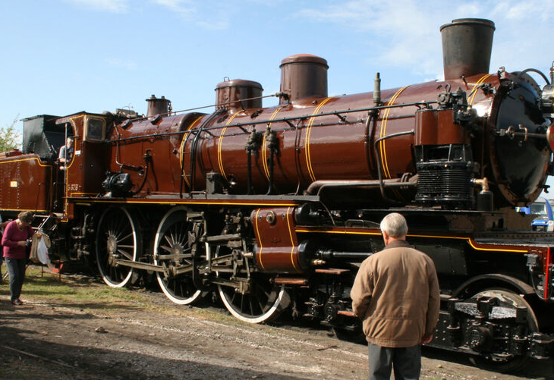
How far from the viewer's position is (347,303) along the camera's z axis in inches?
266

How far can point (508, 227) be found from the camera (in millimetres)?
6667

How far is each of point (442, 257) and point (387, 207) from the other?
4.20 ft

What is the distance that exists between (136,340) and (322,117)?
3.63 metres

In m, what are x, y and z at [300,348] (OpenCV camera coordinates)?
(0.27, 1.82, 6.38)

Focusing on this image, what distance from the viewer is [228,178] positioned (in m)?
8.51

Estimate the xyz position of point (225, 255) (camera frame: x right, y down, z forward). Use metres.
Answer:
(-0.74, 0.95, 8.01)

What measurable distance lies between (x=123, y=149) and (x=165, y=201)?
2484 millimetres

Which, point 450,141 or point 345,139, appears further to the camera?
point 345,139

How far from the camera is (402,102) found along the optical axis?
6722 millimetres

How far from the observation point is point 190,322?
7520 mm

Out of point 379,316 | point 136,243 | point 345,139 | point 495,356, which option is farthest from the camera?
point 136,243

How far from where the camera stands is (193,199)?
829cm

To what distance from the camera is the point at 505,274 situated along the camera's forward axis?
5.75 m

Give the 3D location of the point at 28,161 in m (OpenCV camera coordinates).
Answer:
(-5.58, -0.65, 12.43)

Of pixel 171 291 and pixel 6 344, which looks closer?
pixel 6 344

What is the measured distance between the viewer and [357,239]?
678 centimetres

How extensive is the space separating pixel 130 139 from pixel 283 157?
4002mm

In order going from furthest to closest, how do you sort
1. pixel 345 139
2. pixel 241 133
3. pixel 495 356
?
pixel 241 133 > pixel 345 139 > pixel 495 356

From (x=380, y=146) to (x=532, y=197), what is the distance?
77.4 inches

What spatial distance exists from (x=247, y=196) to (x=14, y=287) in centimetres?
381

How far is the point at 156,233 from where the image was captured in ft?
31.1
